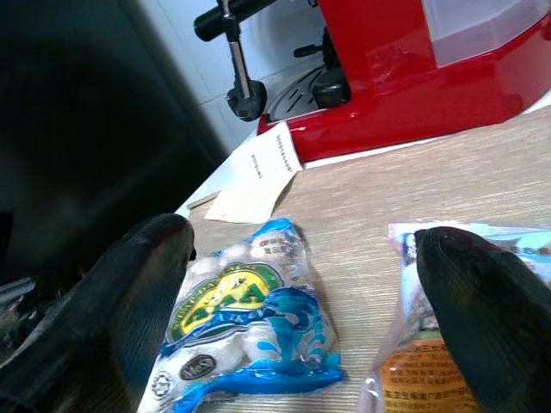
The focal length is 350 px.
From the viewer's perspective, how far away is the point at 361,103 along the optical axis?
0.29 meters

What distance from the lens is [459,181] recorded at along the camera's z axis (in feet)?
0.71

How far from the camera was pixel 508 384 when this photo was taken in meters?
0.06

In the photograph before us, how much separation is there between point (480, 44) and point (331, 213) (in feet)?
0.49

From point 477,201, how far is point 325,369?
12.5cm

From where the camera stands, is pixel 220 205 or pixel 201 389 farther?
pixel 220 205

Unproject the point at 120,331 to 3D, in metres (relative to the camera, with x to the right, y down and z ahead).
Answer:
(-0.027, 0.023, 0.061)

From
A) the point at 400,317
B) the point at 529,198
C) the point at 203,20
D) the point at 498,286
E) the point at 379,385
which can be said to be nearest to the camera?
the point at 498,286

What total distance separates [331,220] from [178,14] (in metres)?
0.53

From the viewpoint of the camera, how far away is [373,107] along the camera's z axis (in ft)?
0.93

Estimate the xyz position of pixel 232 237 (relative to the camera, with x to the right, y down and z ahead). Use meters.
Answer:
(-0.034, 0.030, 0.287)

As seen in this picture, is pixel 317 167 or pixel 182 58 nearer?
pixel 317 167

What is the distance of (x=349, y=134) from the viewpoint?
305 millimetres

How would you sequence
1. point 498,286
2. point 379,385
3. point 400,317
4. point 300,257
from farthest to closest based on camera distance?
point 300,257, point 400,317, point 379,385, point 498,286

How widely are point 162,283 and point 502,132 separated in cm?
25.0

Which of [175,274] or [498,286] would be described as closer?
[498,286]

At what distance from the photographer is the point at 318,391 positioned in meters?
0.14

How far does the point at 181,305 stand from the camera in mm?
209

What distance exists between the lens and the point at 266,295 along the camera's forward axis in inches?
7.27

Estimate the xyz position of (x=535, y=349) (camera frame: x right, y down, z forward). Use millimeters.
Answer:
(44, 25, 57)

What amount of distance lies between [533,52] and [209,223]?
28.8 cm

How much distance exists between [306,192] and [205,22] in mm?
257

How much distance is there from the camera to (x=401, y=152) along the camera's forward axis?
0.894 ft
